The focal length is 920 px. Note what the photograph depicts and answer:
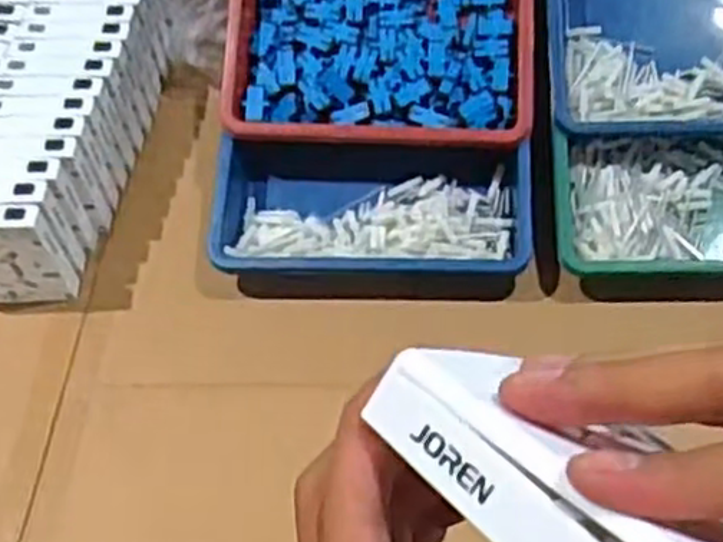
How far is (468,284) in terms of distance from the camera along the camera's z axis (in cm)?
69.3

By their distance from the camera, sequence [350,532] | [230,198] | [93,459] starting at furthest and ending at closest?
[230,198] > [93,459] > [350,532]

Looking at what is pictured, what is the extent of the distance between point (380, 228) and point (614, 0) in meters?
0.28

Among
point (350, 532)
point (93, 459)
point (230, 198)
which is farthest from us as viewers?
point (230, 198)

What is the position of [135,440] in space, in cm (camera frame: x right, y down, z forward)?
(-15.1, 11.7, 66.0)

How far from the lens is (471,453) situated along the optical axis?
0.20 metres

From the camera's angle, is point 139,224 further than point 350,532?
Yes

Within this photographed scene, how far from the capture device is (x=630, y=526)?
0.587 ft

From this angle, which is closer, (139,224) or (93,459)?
(93,459)

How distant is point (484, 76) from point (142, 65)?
290 mm

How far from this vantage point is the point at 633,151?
0.72m

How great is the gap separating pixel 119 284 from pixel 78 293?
0.03m

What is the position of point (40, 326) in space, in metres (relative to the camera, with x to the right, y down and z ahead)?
(-0.230, 0.042, 0.722)

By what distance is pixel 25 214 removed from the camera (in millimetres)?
675

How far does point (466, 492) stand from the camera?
20.2 cm

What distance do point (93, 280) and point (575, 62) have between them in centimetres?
41.1

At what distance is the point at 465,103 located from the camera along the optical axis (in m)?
0.72

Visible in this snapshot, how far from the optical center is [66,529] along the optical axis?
621mm

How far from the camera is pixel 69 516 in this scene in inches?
24.65

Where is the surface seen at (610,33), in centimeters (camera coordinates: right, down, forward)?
(20.4, -19.4, 74.3)

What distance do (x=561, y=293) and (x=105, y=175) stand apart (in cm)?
36.5

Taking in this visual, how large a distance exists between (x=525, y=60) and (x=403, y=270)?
19.0 centimetres

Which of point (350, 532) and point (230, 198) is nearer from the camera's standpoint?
point (350, 532)
